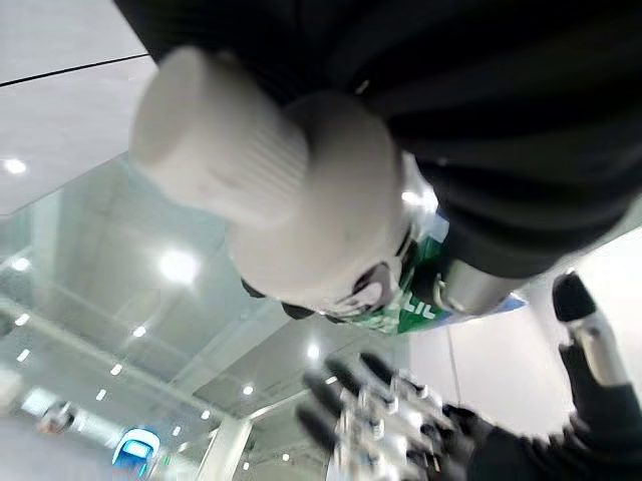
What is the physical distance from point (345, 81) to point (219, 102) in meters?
0.03

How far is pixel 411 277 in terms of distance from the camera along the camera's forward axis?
0.10 m

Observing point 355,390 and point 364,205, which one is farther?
point 355,390

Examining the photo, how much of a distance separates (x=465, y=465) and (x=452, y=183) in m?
0.14

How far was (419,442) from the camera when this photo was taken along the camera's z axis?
0.512 feet

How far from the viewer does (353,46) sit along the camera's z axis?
2.02 inches

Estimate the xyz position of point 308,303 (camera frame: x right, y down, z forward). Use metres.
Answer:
(-0.005, 0.010, 0.074)

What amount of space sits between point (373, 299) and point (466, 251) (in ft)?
0.09

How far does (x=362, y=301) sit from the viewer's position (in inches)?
3.26

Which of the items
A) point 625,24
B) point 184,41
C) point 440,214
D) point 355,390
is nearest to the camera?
point 625,24

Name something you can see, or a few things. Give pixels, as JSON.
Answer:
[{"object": "white cap", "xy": [250, 169]}]

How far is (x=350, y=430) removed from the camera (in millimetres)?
166

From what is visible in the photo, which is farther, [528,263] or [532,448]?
[532,448]

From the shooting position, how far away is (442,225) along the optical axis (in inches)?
3.76

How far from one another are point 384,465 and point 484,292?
110 millimetres

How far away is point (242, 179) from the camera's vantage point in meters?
0.05

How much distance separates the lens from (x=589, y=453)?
0.13m

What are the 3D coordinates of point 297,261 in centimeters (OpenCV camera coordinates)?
(-0.6, 0.0, 6.5)
